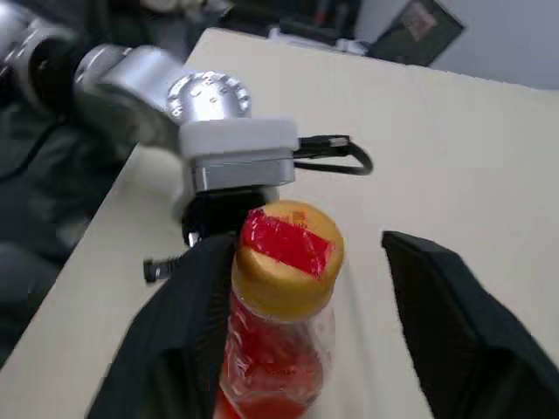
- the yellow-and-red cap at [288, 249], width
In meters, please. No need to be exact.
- Just about 0.03 meters.
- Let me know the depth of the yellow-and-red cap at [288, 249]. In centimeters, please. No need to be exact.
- Approximately 10 centimeters.
